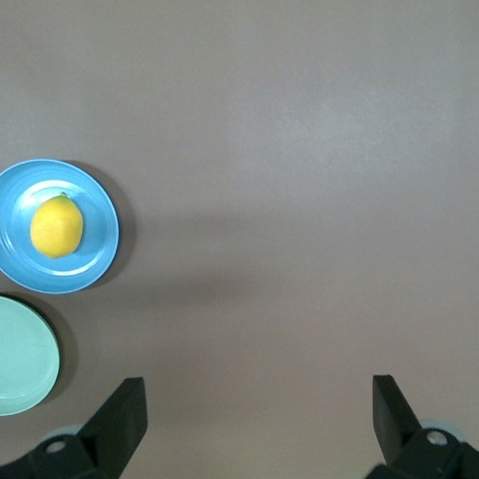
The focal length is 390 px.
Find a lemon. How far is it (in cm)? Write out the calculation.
Pixel: (58, 222)
Opposite edges: (44, 202), (69, 253)
Apparent span = sqrt((69 - 44)^2 + (253 - 202)^2) = 57 px
Real span ≈ 7.7 cm
Depth = focal length * real span / apparent span = 390 * 7.7 / 57 = 52.7 cm
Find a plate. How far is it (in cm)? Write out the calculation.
Pixel: (25, 185)
Opposite edges: (48, 160), (48, 292)
Apparent span = 292 - 160 = 132 px
Real span ≈ 19.9 cm
Depth = focal length * real span / apparent span = 390 * 19.9 / 132 = 58.8 cm
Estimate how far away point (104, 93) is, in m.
0.556
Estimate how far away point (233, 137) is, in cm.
57.0
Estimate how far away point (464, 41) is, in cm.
55.3
